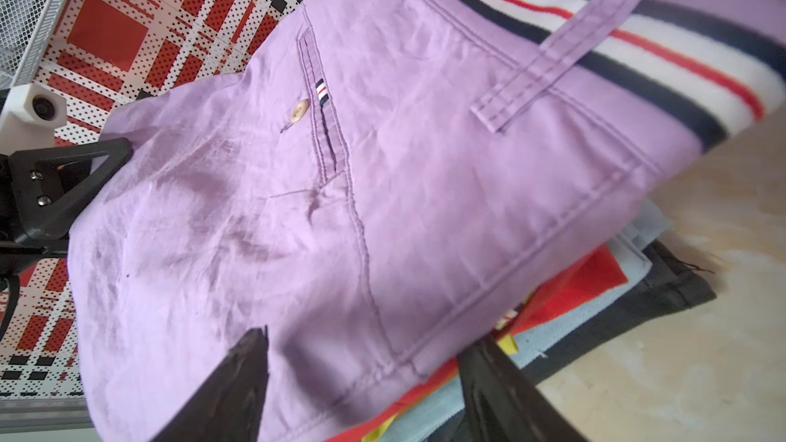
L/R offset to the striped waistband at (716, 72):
Right 8 cm.
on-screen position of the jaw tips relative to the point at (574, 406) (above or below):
Above.
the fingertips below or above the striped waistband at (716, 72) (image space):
Below.
